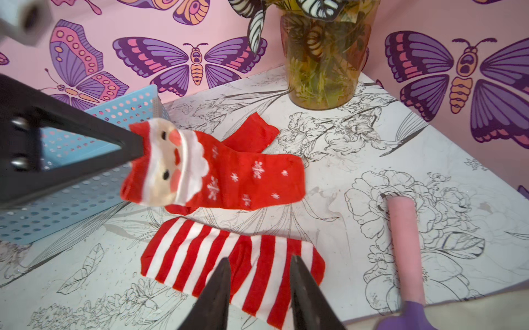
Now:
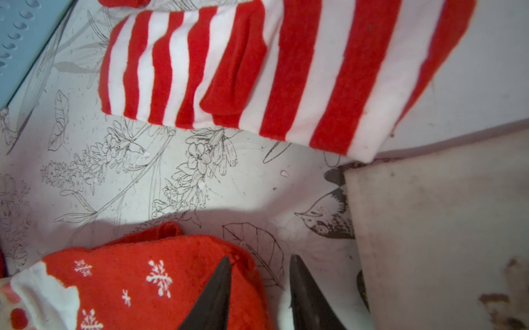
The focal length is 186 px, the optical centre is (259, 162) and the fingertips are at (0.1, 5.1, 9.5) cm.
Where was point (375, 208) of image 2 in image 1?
out of view
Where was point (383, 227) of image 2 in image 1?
out of view
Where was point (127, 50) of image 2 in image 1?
[172, 238]
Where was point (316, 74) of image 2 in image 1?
[271, 284]
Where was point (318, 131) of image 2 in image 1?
[271, 314]
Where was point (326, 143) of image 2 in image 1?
[273, 322]
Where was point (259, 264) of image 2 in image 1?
out of view
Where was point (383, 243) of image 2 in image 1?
out of view
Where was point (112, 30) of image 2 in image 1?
[164, 221]
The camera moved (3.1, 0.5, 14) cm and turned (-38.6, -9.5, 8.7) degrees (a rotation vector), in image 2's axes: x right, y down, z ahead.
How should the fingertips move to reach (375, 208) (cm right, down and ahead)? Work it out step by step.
Same point in image 1: out of view, so can't triangulate
Estimated depth ≈ 8.2 cm
Right of the camera = (x - centre x) * depth / focal length = (375 - 259) * 8.2 / 186 = 5.1 cm
Down from the camera = (y - centre y) * depth / focal length = (208 - 162) * 8.2 / 186 = 2.0 cm
Offset = (right, down, depth) - fingertips = (5.1, 2.0, 8.2) - (0.1, 5.1, 9.5) = (5.0, -3.1, -1.3) cm
Is that point where the fingertips would close? no
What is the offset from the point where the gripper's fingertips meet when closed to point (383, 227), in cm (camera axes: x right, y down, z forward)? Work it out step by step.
Same point in image 1: out of view, so can't triangulate
Estimated depth ≈ 8.2 cm
Right of the camera ≈ 5.5 cm
Down from the camera ≈ 2.7 cm
Offset = (right, down, depth) - fingertips = (5.5, 2.7, 8.2) - (0.1, 5.1, 9.5) = (5.4, -2.4, -1.3) cm
Is that point where the fingertips would close? no
